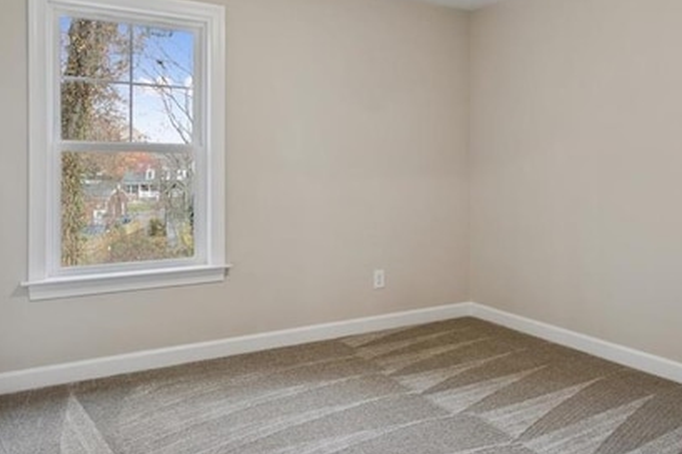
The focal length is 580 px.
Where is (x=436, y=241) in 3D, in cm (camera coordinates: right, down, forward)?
(72, 10, 436)

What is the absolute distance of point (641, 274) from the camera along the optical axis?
3258 mm

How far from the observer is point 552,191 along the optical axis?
3.76 metres

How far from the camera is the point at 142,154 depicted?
3.36 metres

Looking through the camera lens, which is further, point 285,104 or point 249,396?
point 285,104

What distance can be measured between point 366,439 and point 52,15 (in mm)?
2615

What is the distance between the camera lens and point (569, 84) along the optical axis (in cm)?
357

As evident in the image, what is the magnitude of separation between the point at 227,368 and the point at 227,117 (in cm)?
145

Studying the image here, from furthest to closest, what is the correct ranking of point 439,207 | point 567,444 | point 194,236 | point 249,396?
1. point 439,207
2. point 194,236
3. point 249,396
4. point 567,444

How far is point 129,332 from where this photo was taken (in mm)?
3333

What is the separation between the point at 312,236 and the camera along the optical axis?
3.85m

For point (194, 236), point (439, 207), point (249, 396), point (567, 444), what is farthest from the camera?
point (439, 207)

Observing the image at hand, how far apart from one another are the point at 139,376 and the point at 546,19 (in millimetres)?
3292

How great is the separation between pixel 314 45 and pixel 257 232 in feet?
4.15

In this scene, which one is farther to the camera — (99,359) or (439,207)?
(439,207)

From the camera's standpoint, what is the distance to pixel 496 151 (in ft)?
13.7

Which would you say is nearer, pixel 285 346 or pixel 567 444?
pixel 567 444

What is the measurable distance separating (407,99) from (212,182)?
5.11 ft

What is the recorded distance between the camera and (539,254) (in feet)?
12.8

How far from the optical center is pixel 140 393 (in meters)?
3.04

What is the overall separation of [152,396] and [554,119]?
2.87 m

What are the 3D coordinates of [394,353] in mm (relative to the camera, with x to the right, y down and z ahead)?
(334, 769, 3661)

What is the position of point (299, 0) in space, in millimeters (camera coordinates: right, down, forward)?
(-267, -1455, 3638)
